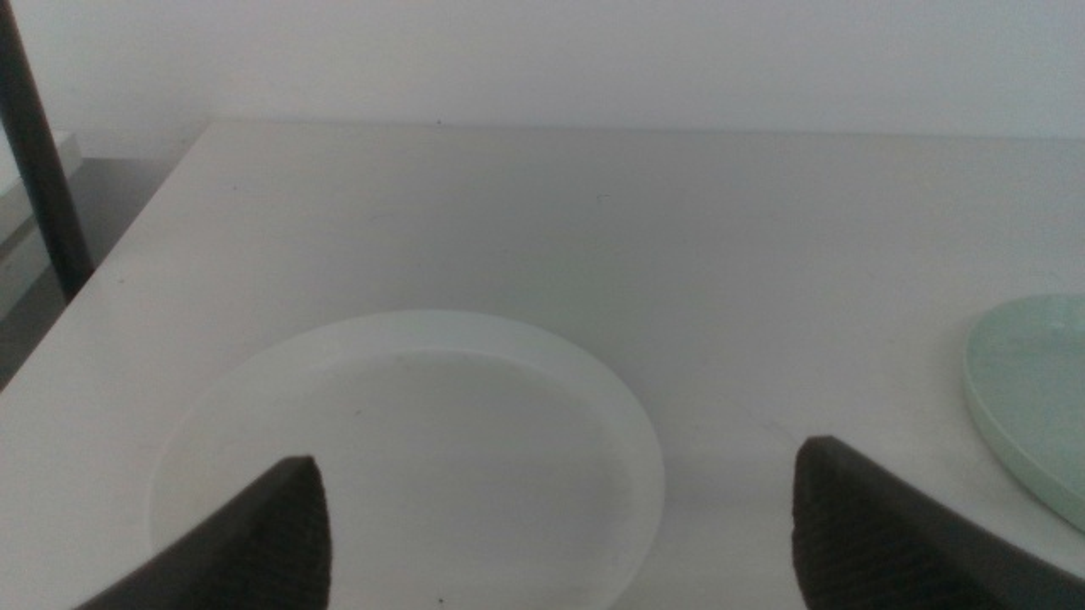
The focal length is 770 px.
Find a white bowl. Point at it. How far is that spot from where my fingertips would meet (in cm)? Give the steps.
Where the fingertips would meet: at (567, 505), depth ≈ 11.9 cm
White bowl: at (407, 443), depth ≈ 33.1 cm
Forward = object depth - fingertip depth = 33.1 - 11.9 = 21.2 cm
Right of the fingertips ≈ -6.2 cm
Down from the fingertips ≈ 2.8 cm
Straight-line distance = sqrt(forward^2 + right^2 + down^2) = sqrt(21.2^2 + (-6.2)^2 + 2.8^2) = 22.3 cm
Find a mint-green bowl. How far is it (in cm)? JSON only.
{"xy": [1034, 407], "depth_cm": 37.0}
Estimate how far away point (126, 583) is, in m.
0.082
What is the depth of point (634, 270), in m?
0.463
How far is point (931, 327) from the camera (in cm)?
42.3
